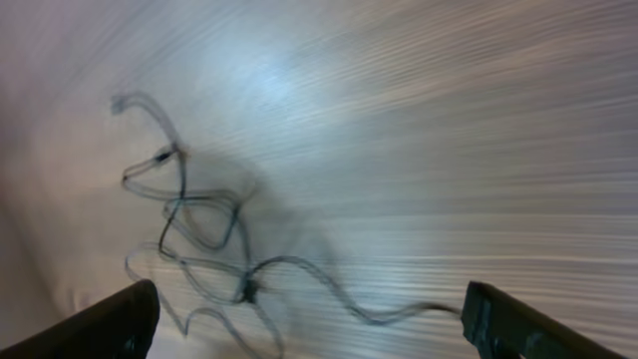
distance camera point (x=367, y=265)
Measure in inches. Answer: Its depth is about 11.1 in.
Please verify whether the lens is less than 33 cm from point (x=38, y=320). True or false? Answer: false
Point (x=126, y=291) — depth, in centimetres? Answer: I'd estimate 8.1 cm.
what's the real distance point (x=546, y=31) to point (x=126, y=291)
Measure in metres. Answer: roughly 0.223 m
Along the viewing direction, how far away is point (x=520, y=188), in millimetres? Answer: 203 mm or so.
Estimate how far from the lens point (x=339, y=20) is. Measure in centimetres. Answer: Estimated at 22.5 cm.
